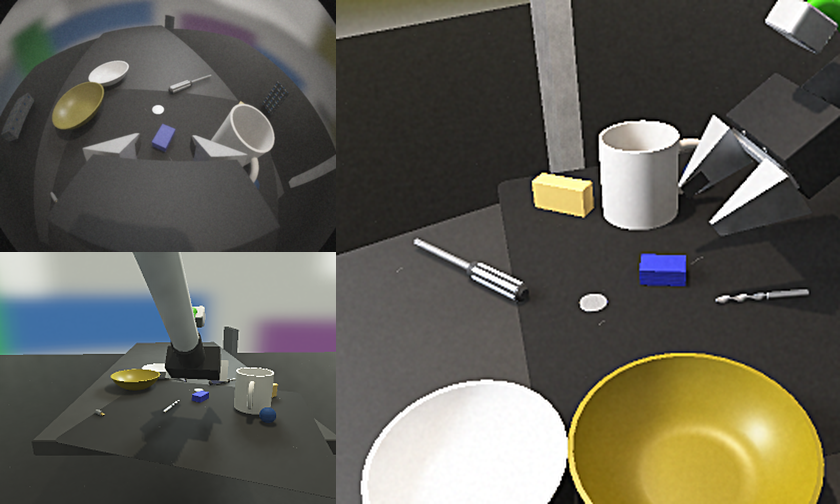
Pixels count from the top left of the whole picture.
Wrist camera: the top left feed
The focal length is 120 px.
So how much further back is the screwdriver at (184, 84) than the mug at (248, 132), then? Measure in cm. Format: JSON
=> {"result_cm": 9.6}
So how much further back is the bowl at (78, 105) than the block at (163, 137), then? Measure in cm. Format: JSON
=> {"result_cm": 4.8}
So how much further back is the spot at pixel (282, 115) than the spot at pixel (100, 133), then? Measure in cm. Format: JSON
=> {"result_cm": 102.3}
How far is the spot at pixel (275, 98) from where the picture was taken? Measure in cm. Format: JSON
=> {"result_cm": 108.4}
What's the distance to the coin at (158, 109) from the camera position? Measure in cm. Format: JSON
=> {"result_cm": 24.6}
